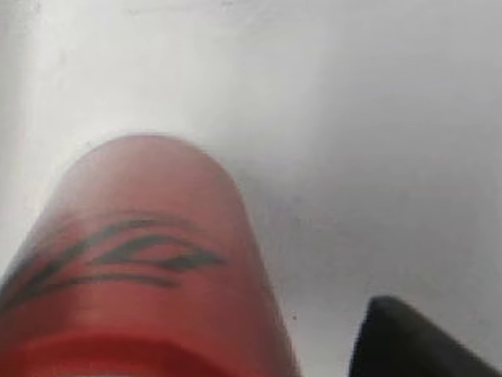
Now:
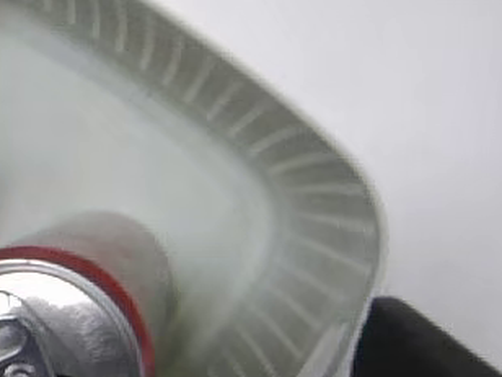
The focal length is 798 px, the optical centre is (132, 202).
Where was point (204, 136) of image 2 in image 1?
out of view
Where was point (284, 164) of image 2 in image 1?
out of view
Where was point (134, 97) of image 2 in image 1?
out of view
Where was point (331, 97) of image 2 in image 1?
out of view
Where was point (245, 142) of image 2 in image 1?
out of view
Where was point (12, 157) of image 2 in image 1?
out of view
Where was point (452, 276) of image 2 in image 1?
out of view
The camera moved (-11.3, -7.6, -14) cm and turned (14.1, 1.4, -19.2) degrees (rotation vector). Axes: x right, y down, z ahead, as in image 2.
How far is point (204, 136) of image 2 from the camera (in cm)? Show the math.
In image 1: out of view, so can't triangulate
Depth: about 35.6 cm
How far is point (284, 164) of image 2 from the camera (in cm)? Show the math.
In image 1: out of view, so can't triangulate
Depth: about 33.9 cm
